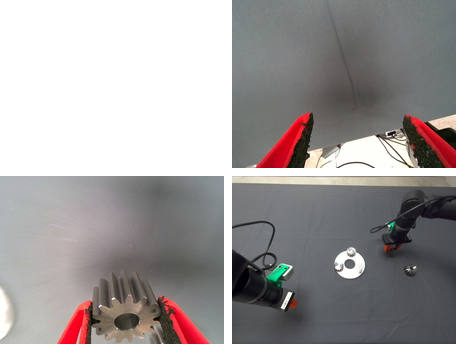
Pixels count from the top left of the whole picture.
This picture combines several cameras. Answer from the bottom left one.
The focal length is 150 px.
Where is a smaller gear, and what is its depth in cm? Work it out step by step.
Pixel: (125, 317)
Edge pixels: (93, 306), (158, 306)
Apparent size = 158 - 93 = 65 px
True size ≈ 3.7 cm
Depth = focal length × true size / apparent size = 150 × 3.7 / 65 = 8.5 cm
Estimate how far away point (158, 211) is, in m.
0.139
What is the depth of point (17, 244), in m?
0.134
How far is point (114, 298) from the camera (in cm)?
7.8
